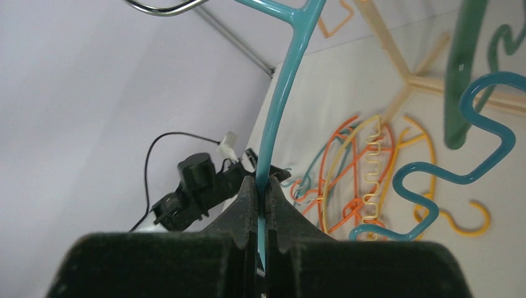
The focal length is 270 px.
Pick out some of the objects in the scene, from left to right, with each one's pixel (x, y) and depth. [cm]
orange plastic hanger: [353, 208], 60.3 cm
yellow plastic hanger: [401, 144], 58.7 cm
wooden rack: [417, 81], 59.2 cm
yellow plastic hanger: [464, 231], 44.8 cm

